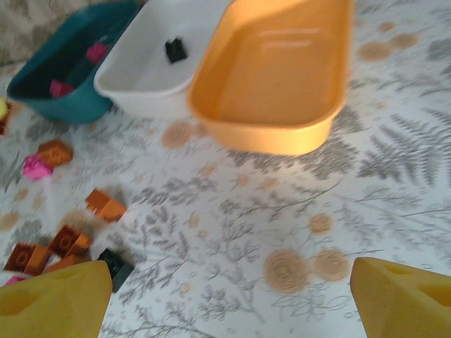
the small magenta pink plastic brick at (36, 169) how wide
3.4 cm.
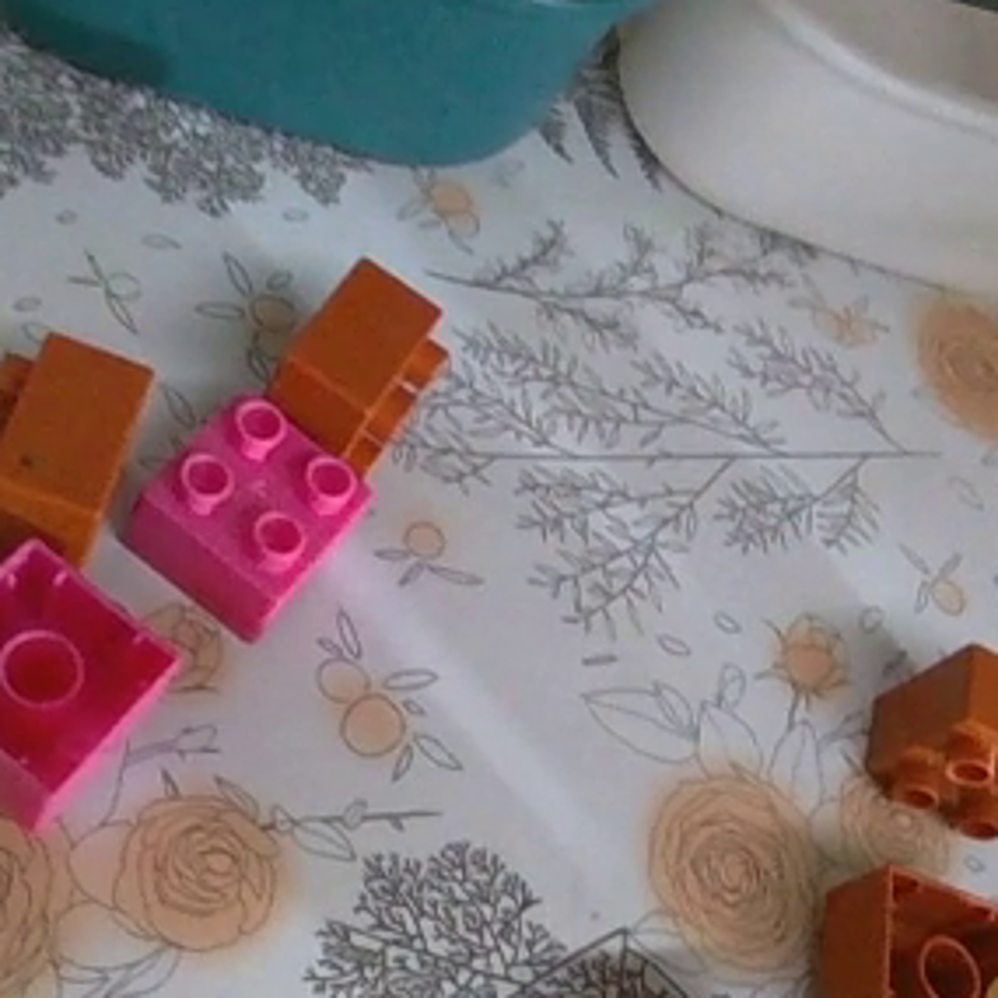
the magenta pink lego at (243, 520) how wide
3.0 cm.
